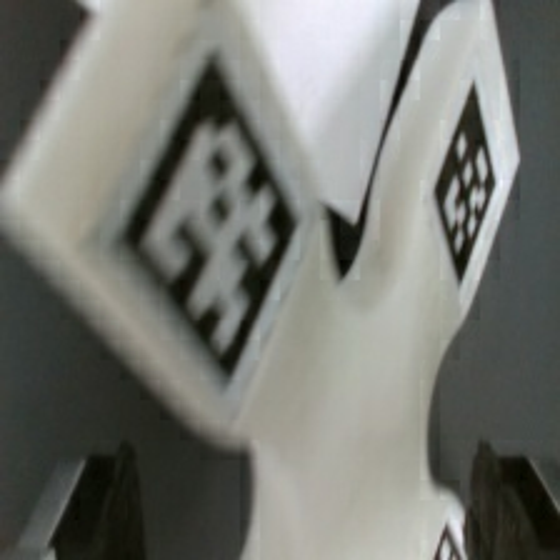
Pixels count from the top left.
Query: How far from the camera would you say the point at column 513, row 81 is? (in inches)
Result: 5 inches, roughly.
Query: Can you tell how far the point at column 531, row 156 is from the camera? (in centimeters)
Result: 12 centimeters or so.
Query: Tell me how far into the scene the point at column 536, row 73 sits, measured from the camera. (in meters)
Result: Close to 0.12 meters.
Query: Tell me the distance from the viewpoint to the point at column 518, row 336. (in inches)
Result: Roughly 5 inches from the viewpoint.
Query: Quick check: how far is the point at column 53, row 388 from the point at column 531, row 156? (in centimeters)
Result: About 15 centimeters, straight-line.
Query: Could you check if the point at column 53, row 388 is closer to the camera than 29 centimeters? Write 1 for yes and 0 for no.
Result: 1
